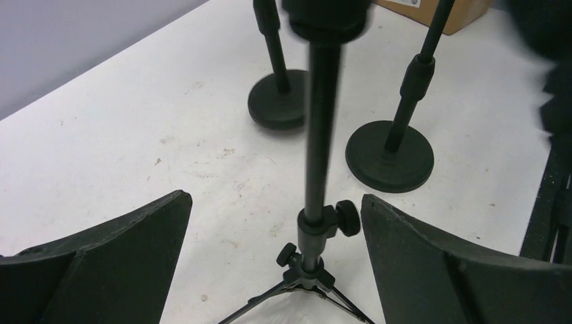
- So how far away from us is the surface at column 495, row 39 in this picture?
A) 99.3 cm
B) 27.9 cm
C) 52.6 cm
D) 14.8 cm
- C
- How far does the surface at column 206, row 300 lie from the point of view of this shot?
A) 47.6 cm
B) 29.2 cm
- B
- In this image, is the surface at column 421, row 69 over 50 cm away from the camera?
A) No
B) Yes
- A
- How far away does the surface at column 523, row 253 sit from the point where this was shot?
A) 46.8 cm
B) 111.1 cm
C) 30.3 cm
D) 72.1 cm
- C
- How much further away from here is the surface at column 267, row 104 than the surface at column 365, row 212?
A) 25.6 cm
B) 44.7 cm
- A
